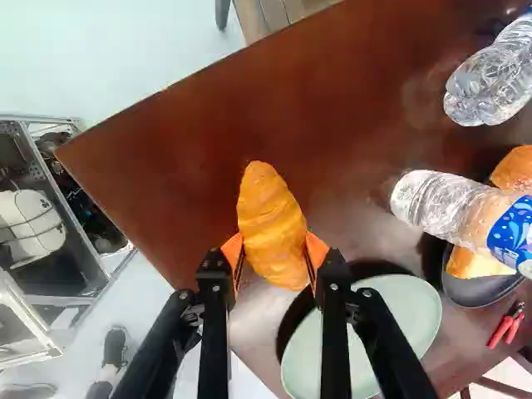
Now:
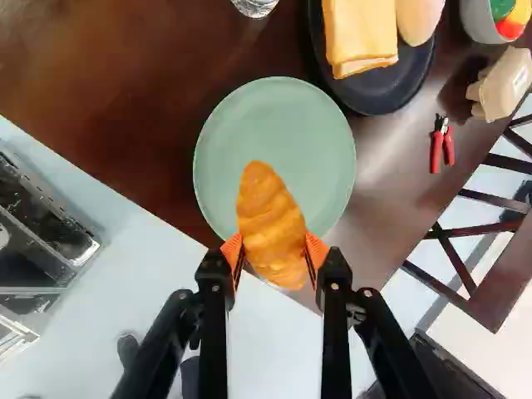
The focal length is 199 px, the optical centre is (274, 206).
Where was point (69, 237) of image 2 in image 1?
[109, 234]
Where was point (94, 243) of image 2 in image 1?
[129, 243]
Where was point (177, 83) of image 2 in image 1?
hidden
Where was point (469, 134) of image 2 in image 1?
out of view
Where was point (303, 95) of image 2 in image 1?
[415, 288]
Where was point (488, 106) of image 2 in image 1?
out of view
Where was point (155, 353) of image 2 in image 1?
on the gripper
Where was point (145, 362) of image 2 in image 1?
on the gripper
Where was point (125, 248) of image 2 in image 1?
hidden
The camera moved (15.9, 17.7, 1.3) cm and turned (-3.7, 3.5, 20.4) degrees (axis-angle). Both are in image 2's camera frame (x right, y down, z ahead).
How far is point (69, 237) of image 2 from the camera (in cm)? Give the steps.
Same point in image 1: (109, 234)
Lens distortion: too large to triangulate
Depth ≈ 75.7 cm
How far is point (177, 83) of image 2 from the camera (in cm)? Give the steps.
Same point in image 1: hidden, so can't triangulate
Depth ≈ 22.8 cm
